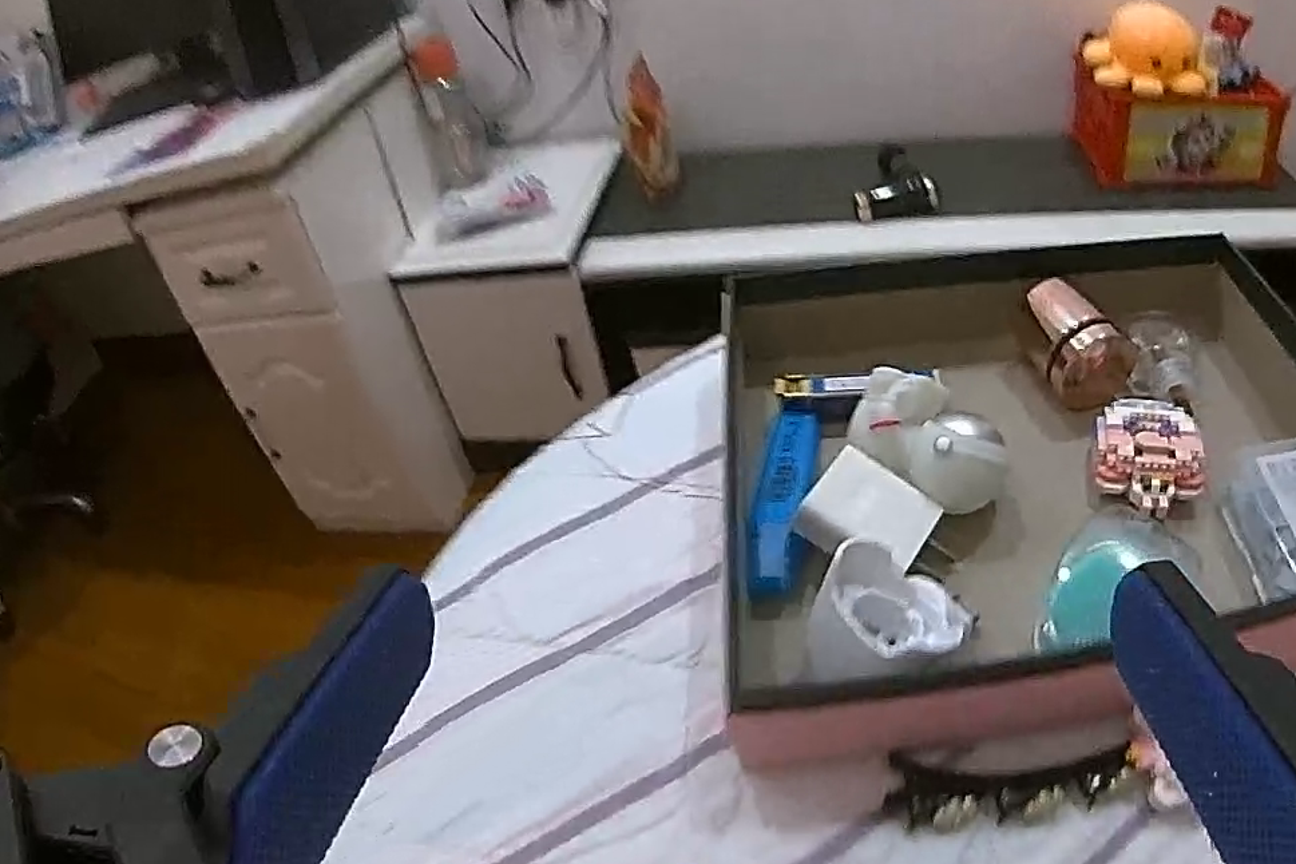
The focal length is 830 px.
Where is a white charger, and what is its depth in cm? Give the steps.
Location: (868, 502)
Edges: (816, 482), (918, 553)
Size in the image = sqrt((918 - 816)^2 + (553 - 482)^2) = 124 px
Real size ≈ 4.9 cm
Depth = focal length * real size / size in the image = 830 * 4.9 / 124 = 32.8 cm
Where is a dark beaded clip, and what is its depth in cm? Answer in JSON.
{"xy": [986, 799], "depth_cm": 24.3}
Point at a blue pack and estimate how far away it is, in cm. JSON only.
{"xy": [781, 508], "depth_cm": 33.8}
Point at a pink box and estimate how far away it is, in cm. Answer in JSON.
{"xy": [919, 716], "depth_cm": 24.2}
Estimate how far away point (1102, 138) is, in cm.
119.2
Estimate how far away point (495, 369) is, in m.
1.25
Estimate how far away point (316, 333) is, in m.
1.03
